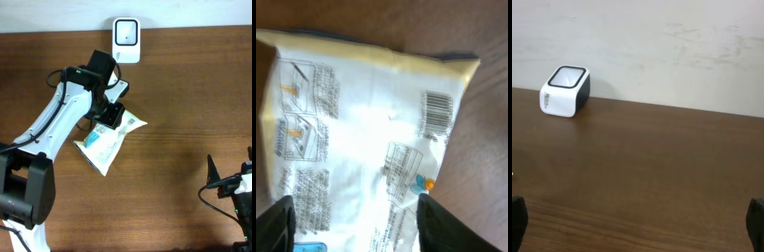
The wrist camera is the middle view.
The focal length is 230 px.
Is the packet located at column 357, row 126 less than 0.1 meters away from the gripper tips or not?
Yes
